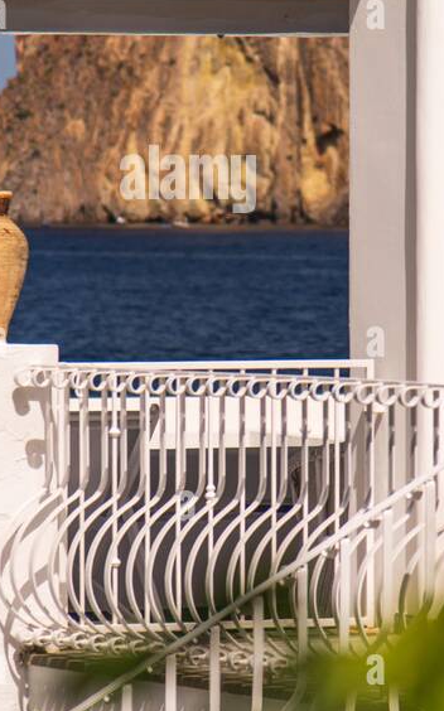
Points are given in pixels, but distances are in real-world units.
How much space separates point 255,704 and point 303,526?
2.28m

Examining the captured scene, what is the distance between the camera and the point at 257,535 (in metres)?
21.1

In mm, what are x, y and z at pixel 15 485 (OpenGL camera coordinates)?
(-821, -520, -18154)

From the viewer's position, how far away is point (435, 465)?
15177mm

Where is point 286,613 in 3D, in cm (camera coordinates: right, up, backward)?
(5, -20, -354)

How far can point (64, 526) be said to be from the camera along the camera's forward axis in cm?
1796

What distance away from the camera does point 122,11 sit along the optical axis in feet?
88.3

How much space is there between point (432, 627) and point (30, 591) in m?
15.7

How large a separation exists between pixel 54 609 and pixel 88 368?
3.21 feet

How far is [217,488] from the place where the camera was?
60.6 ft

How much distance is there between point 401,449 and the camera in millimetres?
16770

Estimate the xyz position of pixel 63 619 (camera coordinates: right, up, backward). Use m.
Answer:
(-0.62, -1.04, -17.92)

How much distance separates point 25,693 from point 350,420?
66.2 inches

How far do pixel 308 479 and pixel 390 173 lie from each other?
3.45m

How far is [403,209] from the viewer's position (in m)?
20.1

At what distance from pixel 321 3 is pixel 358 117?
6369mm

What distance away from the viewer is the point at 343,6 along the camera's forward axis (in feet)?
86.9

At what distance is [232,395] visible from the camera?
18.0 m
